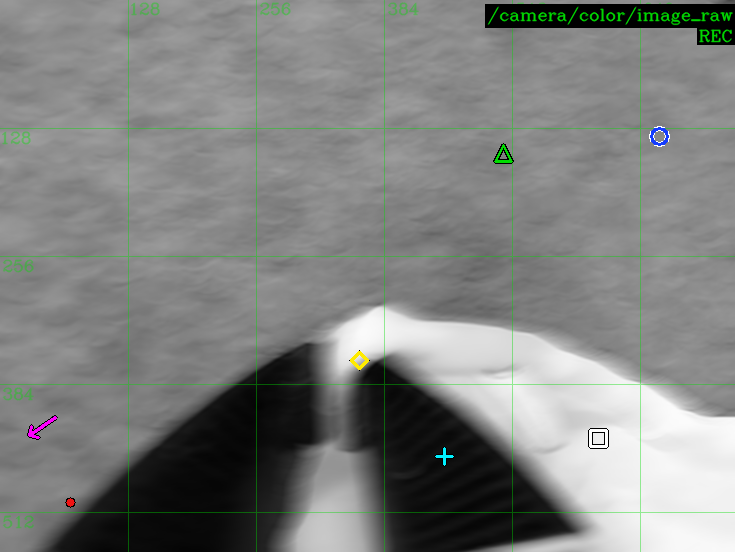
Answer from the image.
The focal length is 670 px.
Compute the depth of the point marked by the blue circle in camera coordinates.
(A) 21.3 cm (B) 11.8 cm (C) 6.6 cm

A

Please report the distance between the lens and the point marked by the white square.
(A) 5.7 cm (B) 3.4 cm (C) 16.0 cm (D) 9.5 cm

C

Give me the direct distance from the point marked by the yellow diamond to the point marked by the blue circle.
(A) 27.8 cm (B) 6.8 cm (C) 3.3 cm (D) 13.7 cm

D

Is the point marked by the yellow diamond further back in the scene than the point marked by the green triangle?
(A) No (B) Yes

A

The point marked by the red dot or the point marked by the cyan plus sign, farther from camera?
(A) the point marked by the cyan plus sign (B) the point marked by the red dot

B

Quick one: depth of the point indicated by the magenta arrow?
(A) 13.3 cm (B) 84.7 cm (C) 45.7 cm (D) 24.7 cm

A

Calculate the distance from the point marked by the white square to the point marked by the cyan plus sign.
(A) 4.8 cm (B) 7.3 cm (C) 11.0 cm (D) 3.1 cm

B

